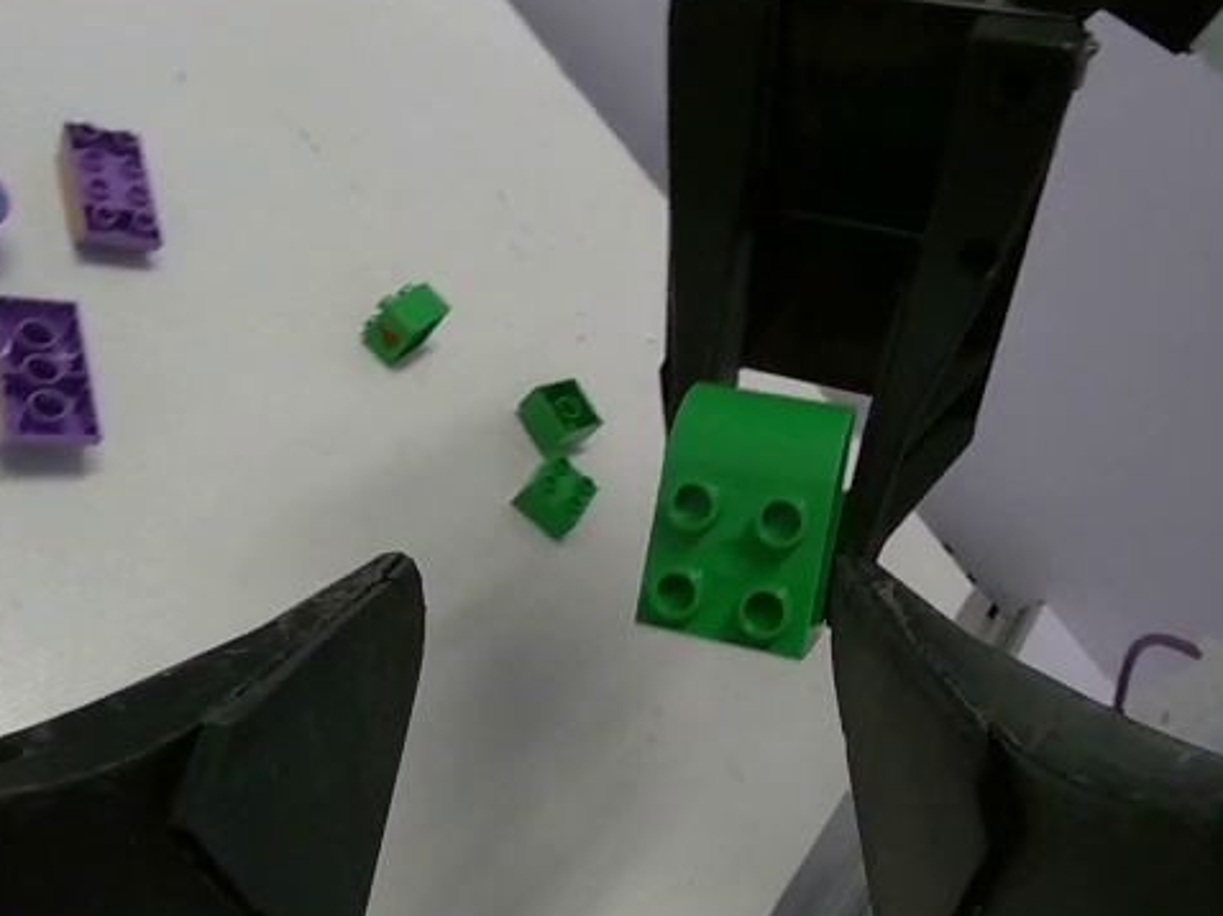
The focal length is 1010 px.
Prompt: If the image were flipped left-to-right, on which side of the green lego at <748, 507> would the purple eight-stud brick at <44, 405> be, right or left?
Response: right

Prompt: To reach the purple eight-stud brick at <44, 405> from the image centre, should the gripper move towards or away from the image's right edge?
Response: away from

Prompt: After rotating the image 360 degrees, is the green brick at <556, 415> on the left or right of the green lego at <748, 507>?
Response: left

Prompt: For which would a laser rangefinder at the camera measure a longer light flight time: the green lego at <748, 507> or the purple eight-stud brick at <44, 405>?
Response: the purple eight-stud brick

